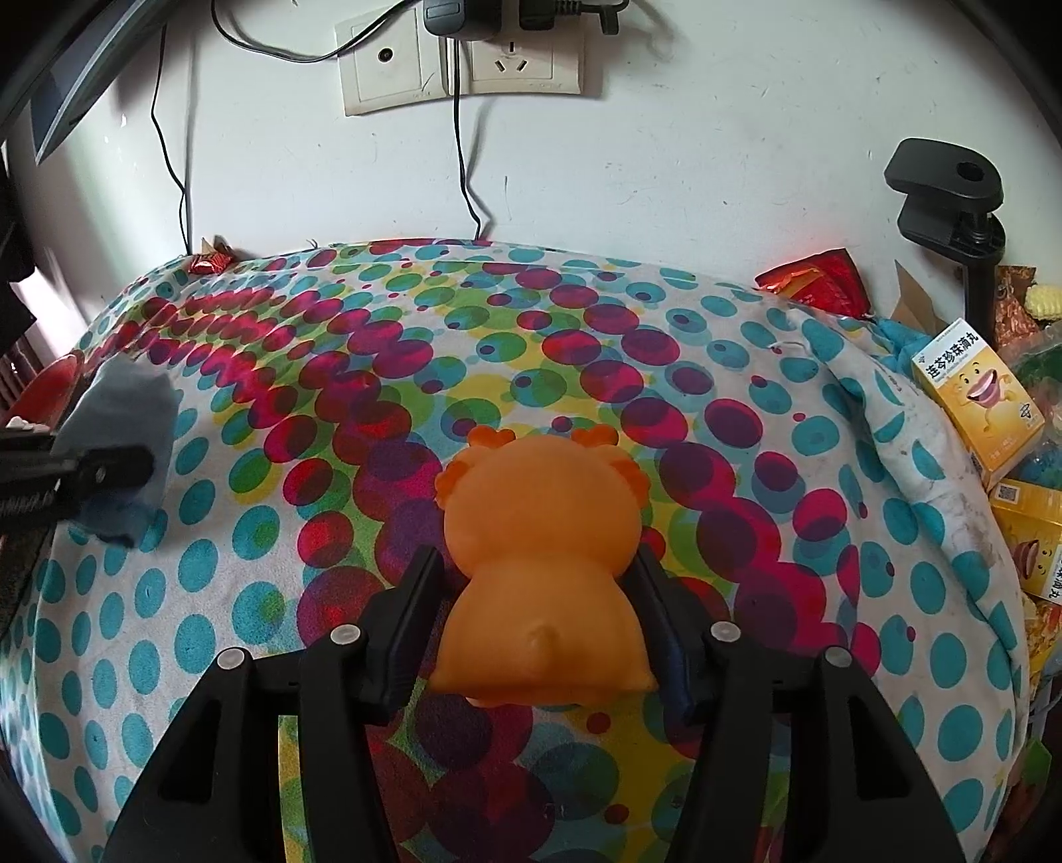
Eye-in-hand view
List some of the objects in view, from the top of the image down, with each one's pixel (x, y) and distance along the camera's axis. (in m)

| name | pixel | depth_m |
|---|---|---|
| red plastic wrapper | [212, 260] | 0.298 |
| red plastic wrapper | [830, 281] | 0.202 |

